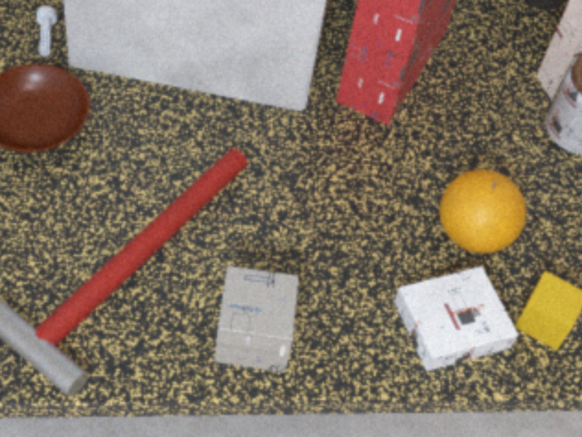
[request] In terms of distance from the camera, does the spot at x=284, y=417 exceed the spot at x=209, y=214?
[reply] Yes.
[request] Estimate the distance between the camera and the bowl at x=32, y=107.
[reply] 1098 millimeters.
[request] Estimate the distance between the camera and the spot at x=385, y=428.
[reply] 1763 millimeters.
[request] whats closer to the camera the spot at x=220, y=94 or the spot at x=104, y=294
[reply] The spot at x=104, y=294.
[request] How far does the spot at x=372, y=26 lie from the point of view of this shot?
[reply] 1043 millimeters.
[request] Say the depth of the spot at x=339, y=102.
[reply] 1152 millimeters.
[request] From the spot at x=372, y=26, how far is the bowl at x=32, y=107?
[reply] 375 millimeters.
